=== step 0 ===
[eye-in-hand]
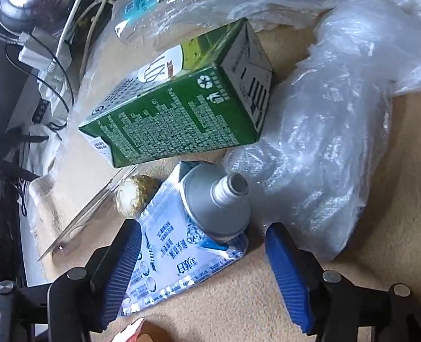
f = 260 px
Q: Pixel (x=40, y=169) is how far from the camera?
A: In camera coordinates, pixel (x=40, y=169) has a depth of 15.1 inches.
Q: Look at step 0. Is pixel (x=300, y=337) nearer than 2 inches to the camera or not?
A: no
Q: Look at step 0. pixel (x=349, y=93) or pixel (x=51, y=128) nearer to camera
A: Measured from the camera, the closer of pixel (x=349, y=93) and pixel (x=51, y=128) is pixel (x=349, y=93).
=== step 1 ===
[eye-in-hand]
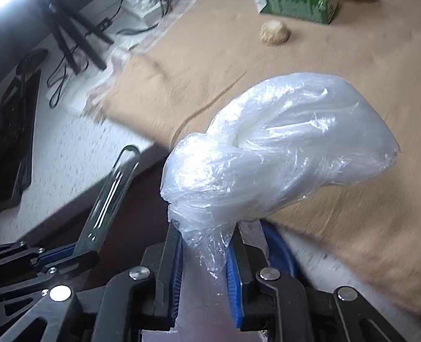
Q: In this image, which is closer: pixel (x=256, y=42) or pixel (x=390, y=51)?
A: Comparing how far pixel (x=256, y=42) and pixel (x=390, y=51) are from the camera, the nearer is pixel (x=390, y=51).
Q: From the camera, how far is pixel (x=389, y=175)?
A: Seen from the camera, pixel (x=389, y=175) lies at a depth of 6.5 inches.
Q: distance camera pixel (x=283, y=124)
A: Relative to the camera, pixel (x=283, y=124) sits at a depth of 4.1 inches.
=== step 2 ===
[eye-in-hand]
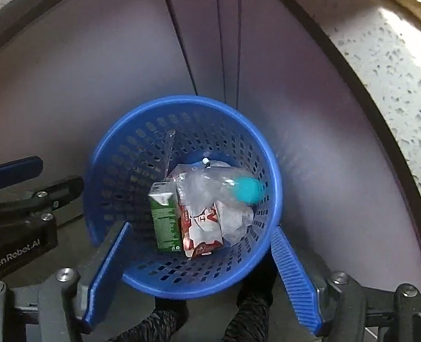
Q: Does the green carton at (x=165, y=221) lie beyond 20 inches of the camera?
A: no
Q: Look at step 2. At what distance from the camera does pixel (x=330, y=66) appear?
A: The estimated depth of pixel (x=330, y=66) from the camera is 4.9 inches.
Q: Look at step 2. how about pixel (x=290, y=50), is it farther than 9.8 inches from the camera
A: no
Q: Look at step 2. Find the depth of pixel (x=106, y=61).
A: In camera coordinates, pixel (x=106, y=61) has a depth of 9.5 inches.
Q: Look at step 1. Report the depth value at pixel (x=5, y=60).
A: Measured from the camera, pixel (x=5, y=60) is 20.9 inches away.
